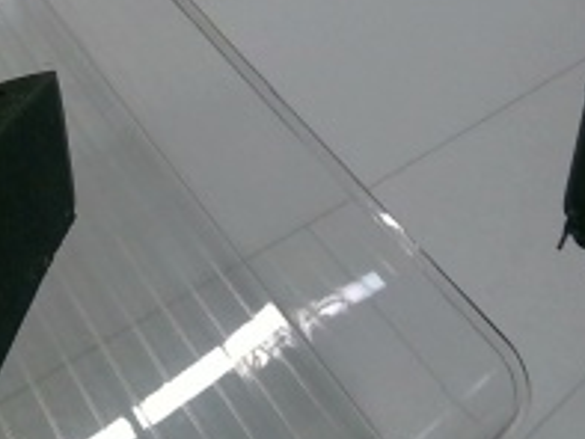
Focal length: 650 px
What depth does the camera see the surface at (10,90) at?
91 mm.
checking depth order, the surface at (494,188) or the surface at (123,336) nearer the camera?
The surface at (123,336).
For this image, determine the depth of the surface at (420,158).
242 mm.
Report the point-to-point distance between the surface at (494,188) and the surface at (123,336).
142 mm.
Quick one: depth of the surface at (25,410)?
168 mm.
Does the surface at (7,28) lie farther from the camera than the surface at (185,286)?
Yes.
